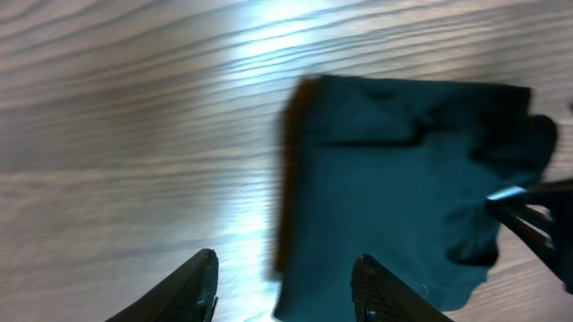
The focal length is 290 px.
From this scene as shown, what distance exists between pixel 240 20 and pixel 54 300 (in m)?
0.253

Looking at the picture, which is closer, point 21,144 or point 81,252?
point 21,144

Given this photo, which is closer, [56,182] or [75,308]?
[56,182]

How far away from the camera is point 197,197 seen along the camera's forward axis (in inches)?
8.67

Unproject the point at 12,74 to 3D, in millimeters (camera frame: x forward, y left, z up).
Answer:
(169, 161, 51)

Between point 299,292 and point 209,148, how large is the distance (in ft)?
0.490

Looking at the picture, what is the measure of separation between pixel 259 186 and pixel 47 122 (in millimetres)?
144

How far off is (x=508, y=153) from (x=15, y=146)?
0.365 metres

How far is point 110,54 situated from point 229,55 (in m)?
0.072

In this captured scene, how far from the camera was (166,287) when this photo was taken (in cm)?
6.6

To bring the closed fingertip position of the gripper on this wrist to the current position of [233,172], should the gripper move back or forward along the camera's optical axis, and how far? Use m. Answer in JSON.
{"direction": "forward", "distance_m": 0.124}

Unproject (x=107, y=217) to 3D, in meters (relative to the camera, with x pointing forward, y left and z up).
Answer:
(0.211, 0.131, -0.041)

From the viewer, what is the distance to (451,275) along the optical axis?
294mm

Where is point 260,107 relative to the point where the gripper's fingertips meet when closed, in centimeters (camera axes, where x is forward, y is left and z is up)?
(11.1, 1.8, 7.2)

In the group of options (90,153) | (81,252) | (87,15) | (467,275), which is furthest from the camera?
(467,275)

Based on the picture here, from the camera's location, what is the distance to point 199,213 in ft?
0.738

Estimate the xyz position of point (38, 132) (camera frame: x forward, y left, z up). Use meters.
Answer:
(0.182, 0.158, 0.018)

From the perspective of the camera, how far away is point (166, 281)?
0.228ft

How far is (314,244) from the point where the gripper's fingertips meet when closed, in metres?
0.153

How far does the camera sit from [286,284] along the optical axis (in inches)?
10.06

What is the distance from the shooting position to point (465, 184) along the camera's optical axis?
254 millimetres

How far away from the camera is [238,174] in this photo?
0.221 metres

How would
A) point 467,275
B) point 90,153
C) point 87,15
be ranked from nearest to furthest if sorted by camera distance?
point 87,15
point 90,153
point 467,275

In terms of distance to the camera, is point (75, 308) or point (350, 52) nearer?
point (350, 52)

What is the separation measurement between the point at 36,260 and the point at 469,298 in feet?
1.374

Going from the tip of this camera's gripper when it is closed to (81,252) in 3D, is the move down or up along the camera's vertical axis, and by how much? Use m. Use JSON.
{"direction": "down", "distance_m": 0.034}

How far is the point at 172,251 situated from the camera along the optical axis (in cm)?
23.2
